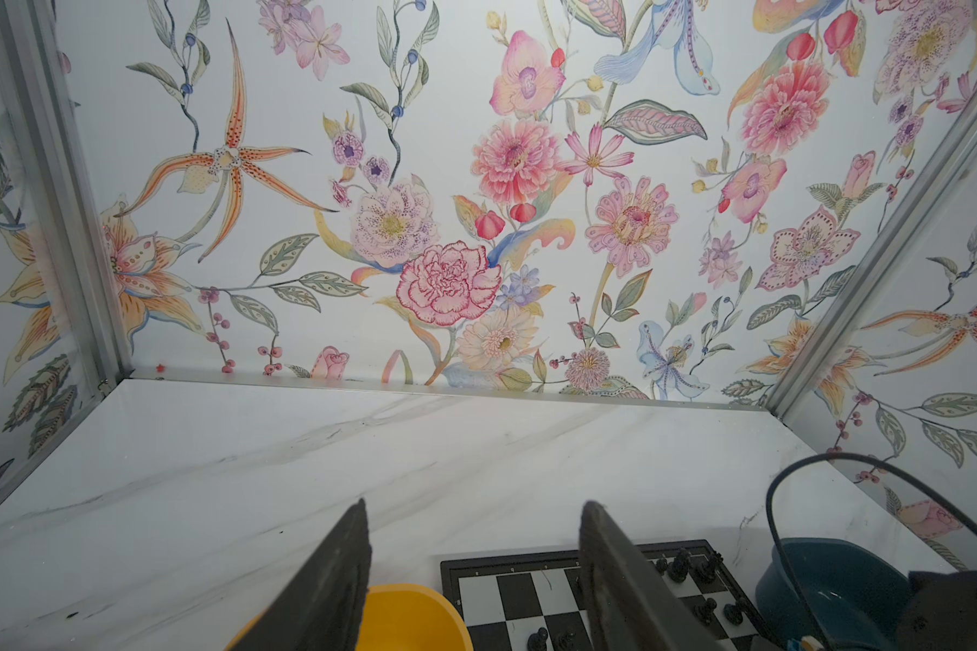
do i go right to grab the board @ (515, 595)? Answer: Yes
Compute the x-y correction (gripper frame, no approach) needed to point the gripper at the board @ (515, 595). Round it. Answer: You'd move 2 in right and 11 in down.
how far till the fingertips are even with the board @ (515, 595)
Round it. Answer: 5 in or so.
